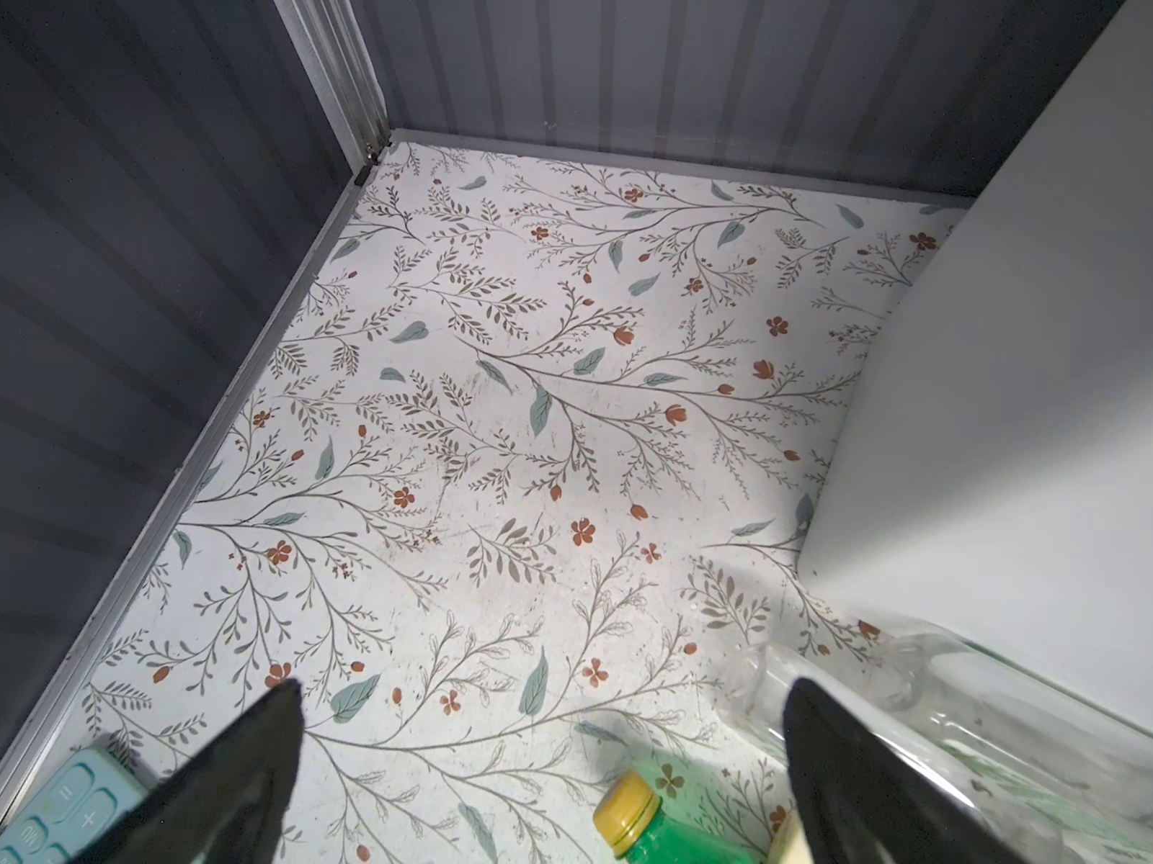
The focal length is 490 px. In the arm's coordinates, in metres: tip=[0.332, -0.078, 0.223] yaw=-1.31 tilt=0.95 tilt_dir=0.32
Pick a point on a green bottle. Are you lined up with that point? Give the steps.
Green bottle: at (623, 814)
Where the gripper would land if lowered vertically: (567, 708)
Error right in the image ≈ 0.026 m
Error up in the image ≈ -0.040 m
Image right, in the arm's axes = (cos(yaw), sin(yaw)) = (cos(-1.31), sin(-1.31)) = (0.258, -0.966)
Image up, in the arm's axes = (-sin(yaw), cos(yaw)) = (0.966, 0.258)
Move = error right · image right + error up · image up = 0.026 · (0.258, -0.966) + (-0.040) · (0.966, 0.258) = (-0.032, -0.035) m
Goal = tip + move = (0.332, -0.078) + (-0.032, -0.035) = (0.300, -0.113) m
Distance to move = √((-0.032)² + (-0.035)²) = 0.047 m
Lined up (within 0.02 m)? 0.047 ≥ 0.02, so no
